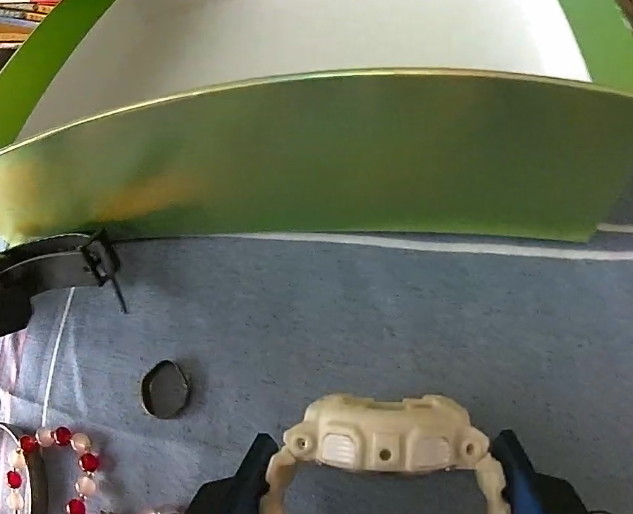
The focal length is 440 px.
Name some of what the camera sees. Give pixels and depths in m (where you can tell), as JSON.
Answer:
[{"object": "cream watch", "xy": [380, 443], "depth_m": 0.084}, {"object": "red-and-pink bead bracelet", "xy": [56, 479]}, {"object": "dark ring", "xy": [167, 390]}, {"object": "green box", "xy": [324, 168], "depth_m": 0.126}]

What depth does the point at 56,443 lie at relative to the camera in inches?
5.67

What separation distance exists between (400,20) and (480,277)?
16.0 cm

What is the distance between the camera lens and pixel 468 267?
0.468ft

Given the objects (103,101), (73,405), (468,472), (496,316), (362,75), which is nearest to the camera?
(362,75)

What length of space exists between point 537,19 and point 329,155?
17.0 centimetres

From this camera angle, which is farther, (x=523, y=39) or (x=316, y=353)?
(x=523, y=39)

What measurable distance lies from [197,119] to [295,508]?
0.384 ft

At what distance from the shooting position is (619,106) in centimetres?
8.0

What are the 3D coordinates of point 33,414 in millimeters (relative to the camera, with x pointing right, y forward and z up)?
(-132, 158, -63)

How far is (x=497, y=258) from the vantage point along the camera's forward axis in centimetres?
14.2

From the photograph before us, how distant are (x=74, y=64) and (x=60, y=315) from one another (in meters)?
0.16

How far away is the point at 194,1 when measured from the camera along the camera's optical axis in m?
0.26

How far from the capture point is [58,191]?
147mm

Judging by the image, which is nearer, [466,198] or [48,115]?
[466,198]

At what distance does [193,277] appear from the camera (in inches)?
6.56

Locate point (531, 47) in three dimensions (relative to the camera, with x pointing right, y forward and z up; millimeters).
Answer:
(104, 188, 115)

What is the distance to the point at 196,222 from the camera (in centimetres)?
16.6
